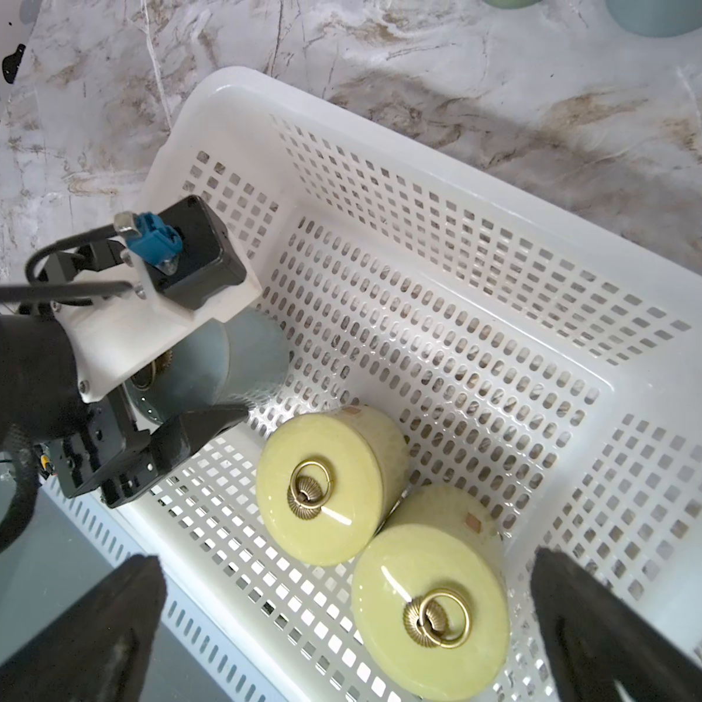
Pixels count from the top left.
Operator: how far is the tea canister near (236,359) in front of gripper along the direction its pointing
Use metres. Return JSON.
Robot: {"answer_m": 0.16}
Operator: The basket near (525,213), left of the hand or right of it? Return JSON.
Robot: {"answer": "right"}
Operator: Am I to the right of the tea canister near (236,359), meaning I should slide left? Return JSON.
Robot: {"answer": true}
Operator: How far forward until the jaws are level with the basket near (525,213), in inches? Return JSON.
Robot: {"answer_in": 5}
